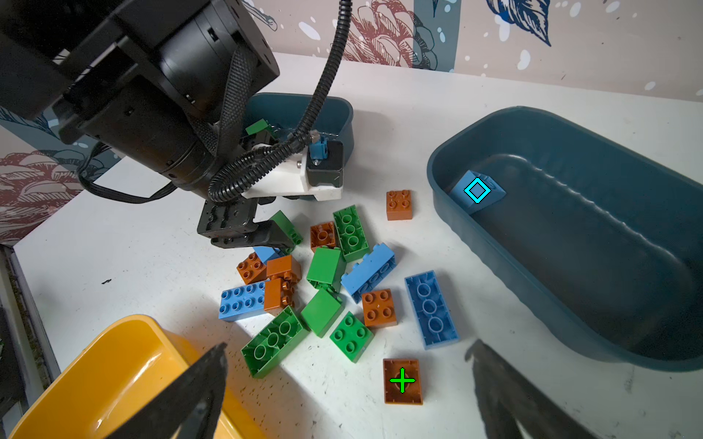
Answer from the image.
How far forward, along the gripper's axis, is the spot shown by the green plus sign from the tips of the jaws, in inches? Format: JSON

{"answer_in": 2.8}

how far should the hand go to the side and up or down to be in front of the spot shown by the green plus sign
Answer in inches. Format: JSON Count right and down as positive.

{"right_in": 1.9, "down_in": 5.3}

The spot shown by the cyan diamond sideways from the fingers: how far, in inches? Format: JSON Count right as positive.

{"right_in": 5.8}

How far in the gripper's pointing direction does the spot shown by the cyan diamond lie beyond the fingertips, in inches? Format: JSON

{"answer_in": 7.9}

